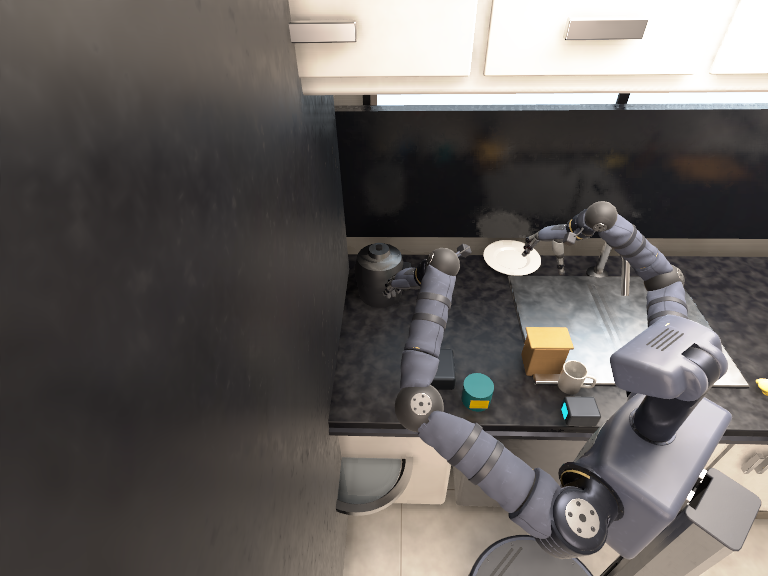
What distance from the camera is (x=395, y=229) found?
7.133 ft

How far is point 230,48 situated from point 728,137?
1.998m

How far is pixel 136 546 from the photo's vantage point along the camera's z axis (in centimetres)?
41.5

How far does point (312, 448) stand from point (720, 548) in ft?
2.970

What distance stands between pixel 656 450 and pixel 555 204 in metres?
1.426

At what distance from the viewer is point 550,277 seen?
6.584ft

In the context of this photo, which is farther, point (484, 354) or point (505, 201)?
point (505, 201)

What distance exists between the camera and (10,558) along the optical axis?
11.04 inches

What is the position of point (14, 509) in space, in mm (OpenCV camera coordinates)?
(-229, 137, 283)

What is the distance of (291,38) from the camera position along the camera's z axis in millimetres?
968

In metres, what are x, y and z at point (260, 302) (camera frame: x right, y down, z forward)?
(-0.210, 0.025, 0.776)

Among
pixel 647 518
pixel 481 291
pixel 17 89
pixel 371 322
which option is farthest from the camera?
pixel 481 291

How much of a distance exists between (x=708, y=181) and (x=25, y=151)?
2.345m

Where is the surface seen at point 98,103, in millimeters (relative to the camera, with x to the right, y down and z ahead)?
(-224, -145, 358)

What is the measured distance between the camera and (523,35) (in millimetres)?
975

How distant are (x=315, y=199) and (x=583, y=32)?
0.737 m

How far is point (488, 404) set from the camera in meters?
1.533

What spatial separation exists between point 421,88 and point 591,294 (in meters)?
1.259

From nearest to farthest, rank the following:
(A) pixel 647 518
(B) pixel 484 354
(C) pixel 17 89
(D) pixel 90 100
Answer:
(C) pixel 17 89
(D) pixel 90 100
(A) pixel 647 518
(B) pixel 484 354

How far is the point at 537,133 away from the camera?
1834 millimetres

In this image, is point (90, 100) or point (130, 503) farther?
point (130, 503)

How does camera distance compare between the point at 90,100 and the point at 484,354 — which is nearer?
the point at 90,100

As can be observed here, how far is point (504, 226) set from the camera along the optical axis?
2142mm
